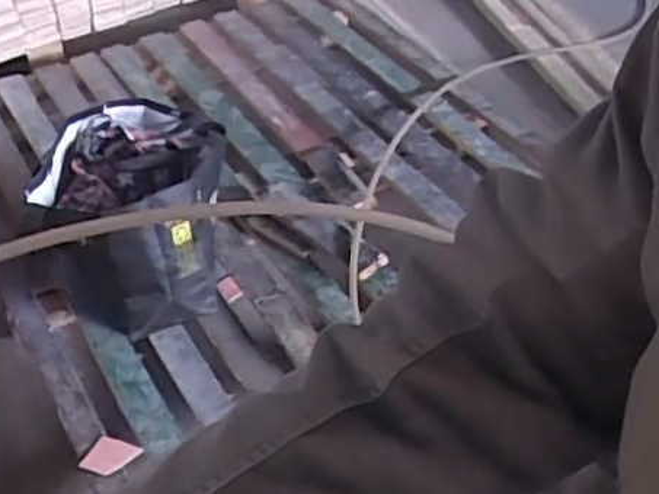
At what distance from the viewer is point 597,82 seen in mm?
1809

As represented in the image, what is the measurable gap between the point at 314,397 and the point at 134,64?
4.859ft

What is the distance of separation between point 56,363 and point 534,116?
972 millimetres

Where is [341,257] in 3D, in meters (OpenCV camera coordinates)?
(0.018, 0.017, 1.319)

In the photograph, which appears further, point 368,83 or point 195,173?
point 368,83

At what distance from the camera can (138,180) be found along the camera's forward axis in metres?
1.222

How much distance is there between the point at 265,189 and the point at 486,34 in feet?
2.665

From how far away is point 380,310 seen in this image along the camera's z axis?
401 millimetres

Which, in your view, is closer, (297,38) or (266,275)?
(266,275)

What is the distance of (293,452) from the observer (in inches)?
13.95

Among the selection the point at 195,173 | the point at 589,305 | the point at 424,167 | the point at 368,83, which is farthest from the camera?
the point at 368,83

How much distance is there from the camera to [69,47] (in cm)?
175.1

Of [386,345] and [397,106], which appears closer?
[386,345]

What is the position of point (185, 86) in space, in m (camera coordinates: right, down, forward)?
(-0.298, -0.333, 1.769)

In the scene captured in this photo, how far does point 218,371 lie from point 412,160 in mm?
548

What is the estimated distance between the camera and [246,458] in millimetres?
356

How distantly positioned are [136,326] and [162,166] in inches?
9.23

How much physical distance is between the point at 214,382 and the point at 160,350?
98 mm

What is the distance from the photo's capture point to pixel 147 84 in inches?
68.28

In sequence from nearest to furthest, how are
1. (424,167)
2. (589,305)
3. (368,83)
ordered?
(589,305), (424,167), (368,83)

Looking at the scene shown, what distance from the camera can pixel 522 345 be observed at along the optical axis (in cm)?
37.0

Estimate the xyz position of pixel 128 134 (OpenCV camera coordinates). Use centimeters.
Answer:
(-30.3, -17.1, 129.4)

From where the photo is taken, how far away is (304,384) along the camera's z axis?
0.386 meters
